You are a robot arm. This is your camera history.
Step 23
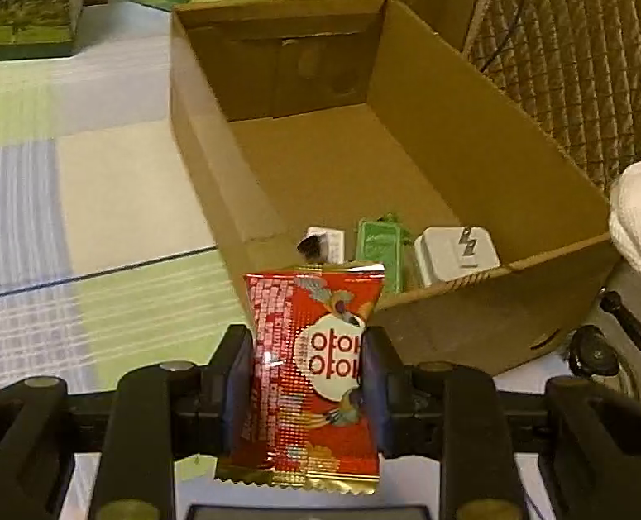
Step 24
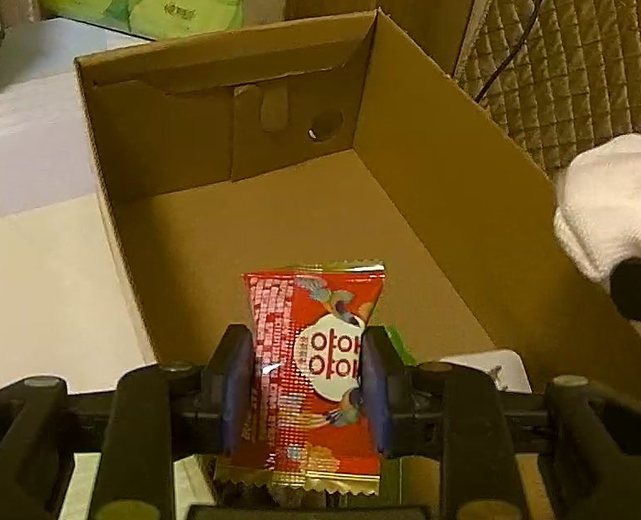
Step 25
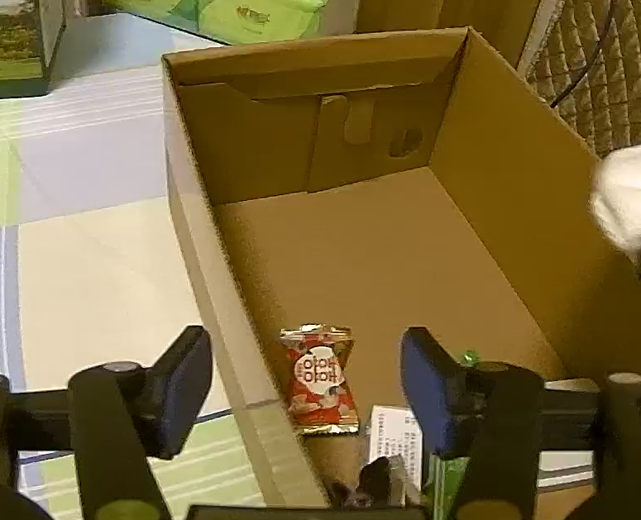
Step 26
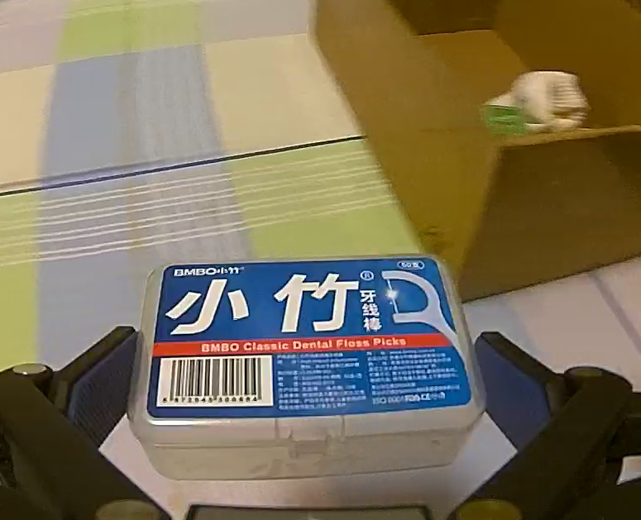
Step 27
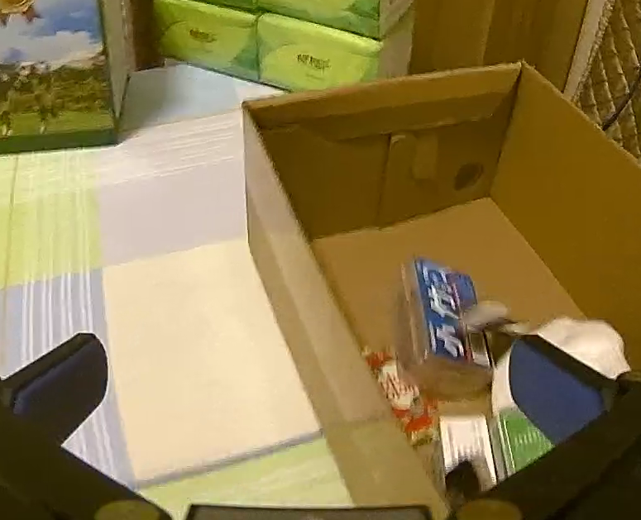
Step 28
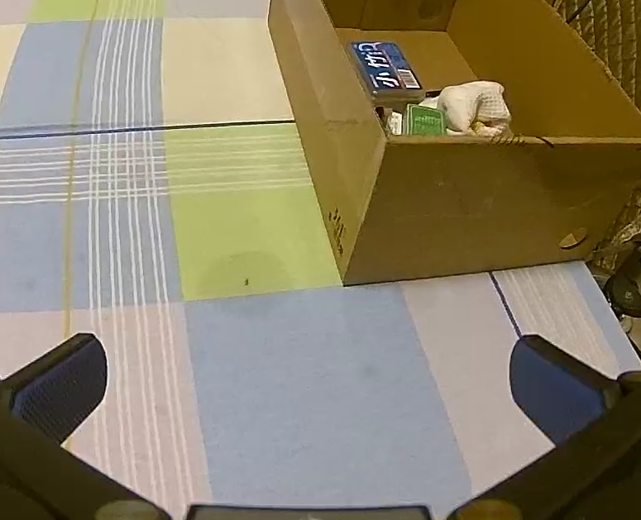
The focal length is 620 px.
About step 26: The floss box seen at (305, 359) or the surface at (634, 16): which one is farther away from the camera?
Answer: the surface at (634, 16)
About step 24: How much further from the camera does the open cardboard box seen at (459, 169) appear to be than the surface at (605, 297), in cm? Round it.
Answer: 9 cm
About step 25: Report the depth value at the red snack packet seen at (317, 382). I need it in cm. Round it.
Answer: 33 cm
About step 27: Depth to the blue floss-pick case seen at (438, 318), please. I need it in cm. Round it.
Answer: 35 cm
